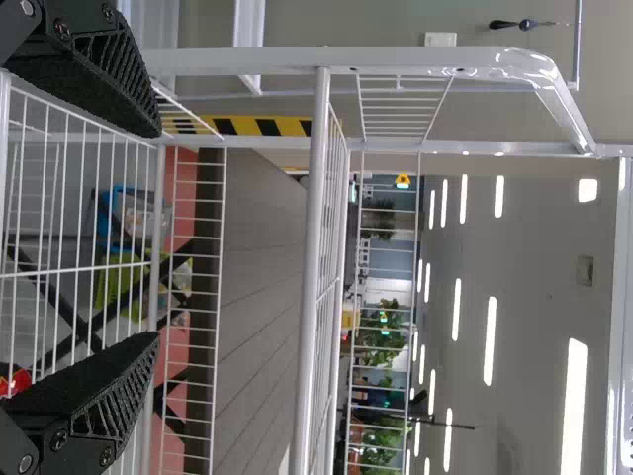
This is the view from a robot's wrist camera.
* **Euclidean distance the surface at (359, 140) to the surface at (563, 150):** 26.1 centimeters
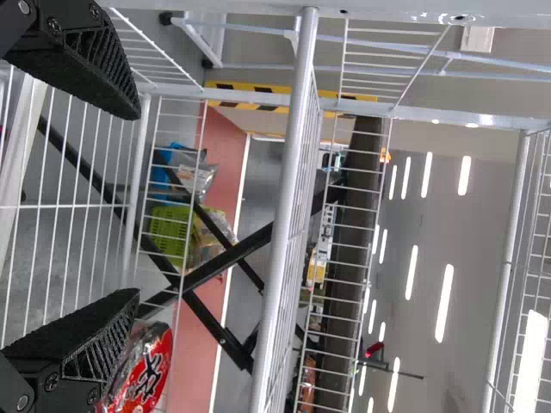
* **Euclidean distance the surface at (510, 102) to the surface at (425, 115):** 120.2 centimeters
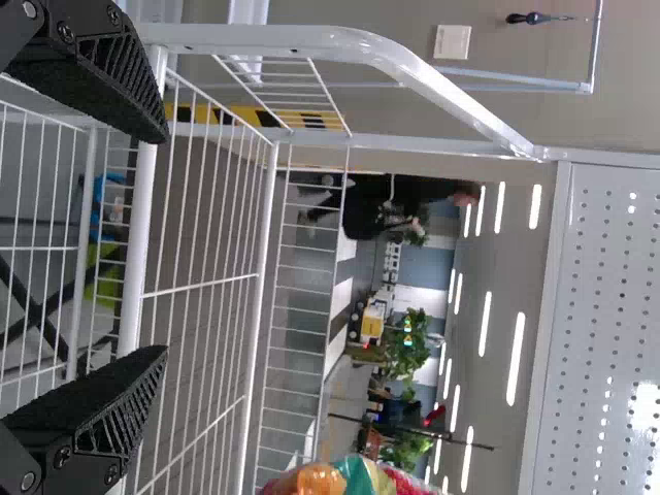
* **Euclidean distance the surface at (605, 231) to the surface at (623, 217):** 2.4 centimeters
